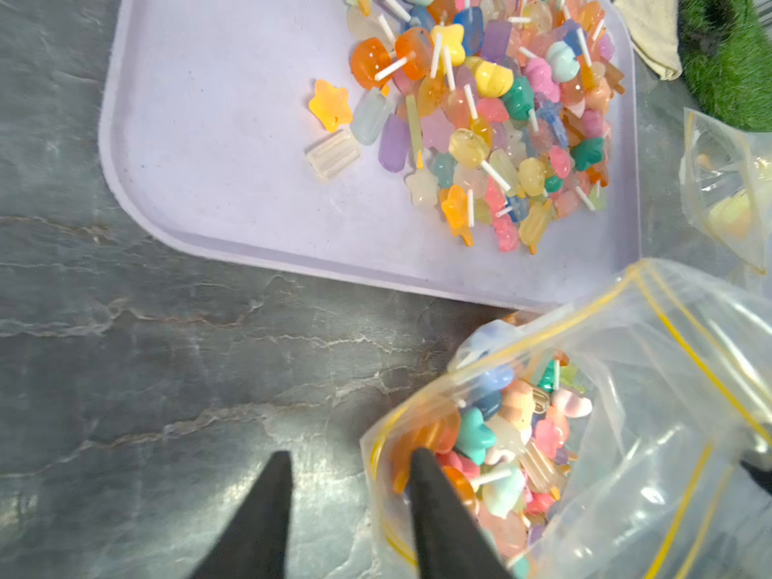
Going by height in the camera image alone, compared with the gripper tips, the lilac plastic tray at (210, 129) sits higher.
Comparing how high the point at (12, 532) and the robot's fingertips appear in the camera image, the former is lower.
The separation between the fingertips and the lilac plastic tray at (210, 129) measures 12.4 cm.
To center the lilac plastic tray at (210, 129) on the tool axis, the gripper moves 5.2 cm to the left and 8.2 cm up.
